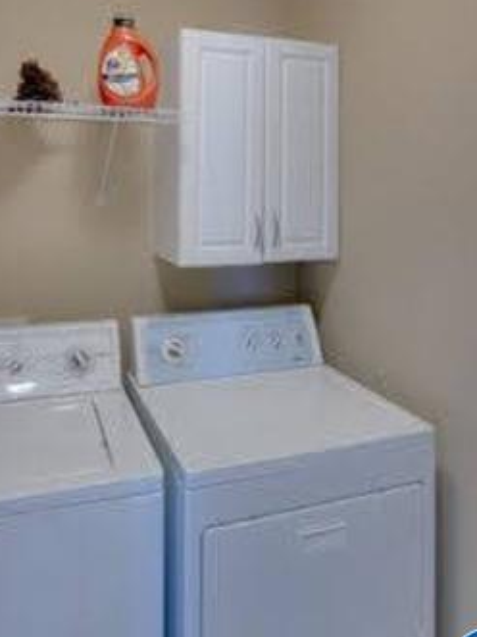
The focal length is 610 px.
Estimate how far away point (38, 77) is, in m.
1.826
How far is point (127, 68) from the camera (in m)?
1.879
